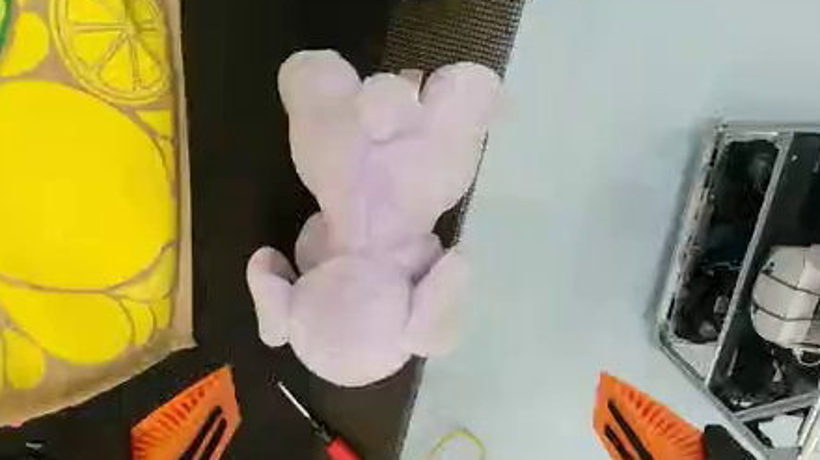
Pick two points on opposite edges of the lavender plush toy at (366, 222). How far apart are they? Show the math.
Real span ≈ 23.0 cm
Endpoints: (340, 384), (390, 76)
Apparent span = √((390 - 340)² + (384 - 76)²) = 312 px
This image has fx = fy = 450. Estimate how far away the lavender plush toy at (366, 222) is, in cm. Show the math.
Depth = focal length × real span / apparent span = 450 × 23.0 / 312 = 33.2 cm
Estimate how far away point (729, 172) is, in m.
0.954
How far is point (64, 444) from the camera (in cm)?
61.2
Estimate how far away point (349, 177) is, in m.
0.331
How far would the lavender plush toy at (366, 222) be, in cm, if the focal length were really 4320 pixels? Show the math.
Depth = focal length × real span / apparent span = 4320 × 23.0 / 312 = 318.5 cm
